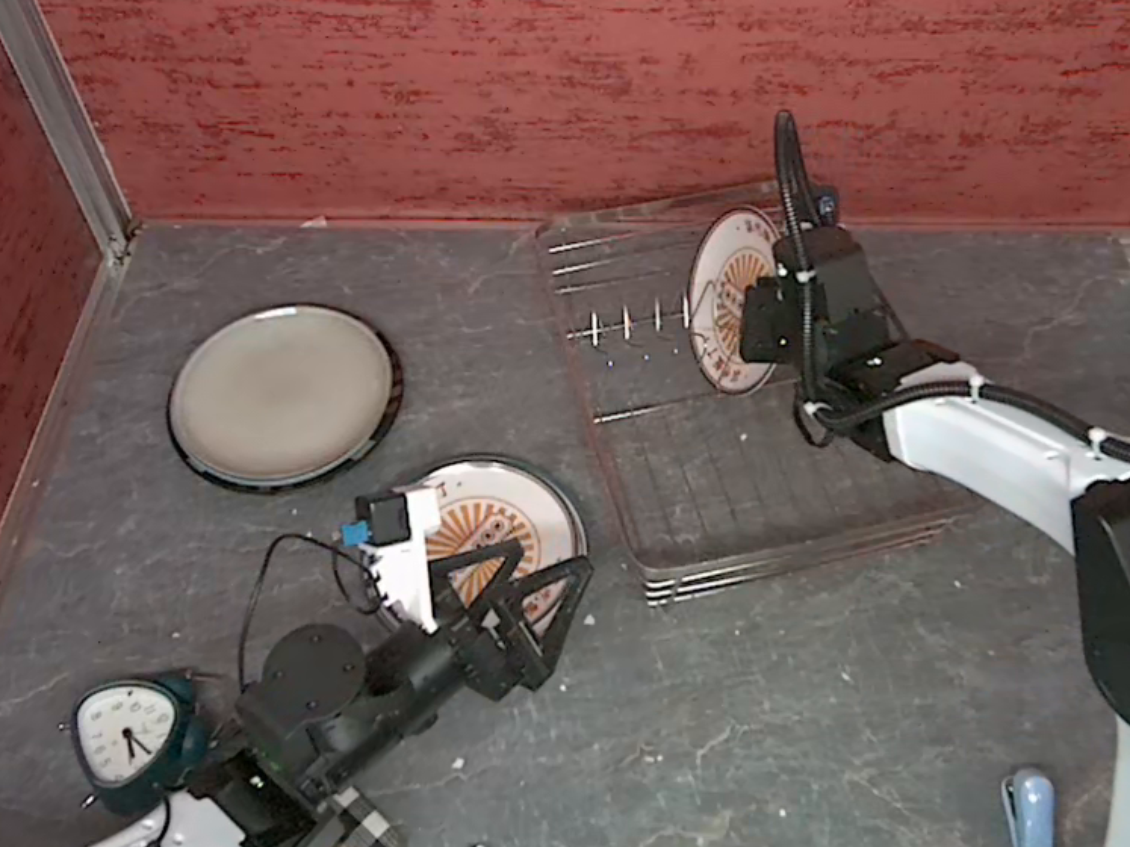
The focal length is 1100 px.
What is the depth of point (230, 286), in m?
1.20
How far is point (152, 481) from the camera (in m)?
1.03
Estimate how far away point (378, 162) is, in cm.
120.7
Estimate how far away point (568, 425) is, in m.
1.07
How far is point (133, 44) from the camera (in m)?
1.10
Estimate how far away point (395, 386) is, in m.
1.06
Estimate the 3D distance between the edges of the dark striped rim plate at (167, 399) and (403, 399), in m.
0.22
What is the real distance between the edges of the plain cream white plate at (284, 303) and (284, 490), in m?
0.20
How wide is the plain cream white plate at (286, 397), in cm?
22.1
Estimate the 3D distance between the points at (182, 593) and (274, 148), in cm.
49.6
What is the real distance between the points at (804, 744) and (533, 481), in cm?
31.8
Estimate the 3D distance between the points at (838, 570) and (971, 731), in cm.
16.6
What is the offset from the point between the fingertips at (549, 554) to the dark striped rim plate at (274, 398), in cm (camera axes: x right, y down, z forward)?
-27.6, -9.3, 28.3
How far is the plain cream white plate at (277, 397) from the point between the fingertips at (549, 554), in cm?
40.6
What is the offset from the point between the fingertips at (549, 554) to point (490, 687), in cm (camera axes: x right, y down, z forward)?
-3.4, 6.8, -8.1
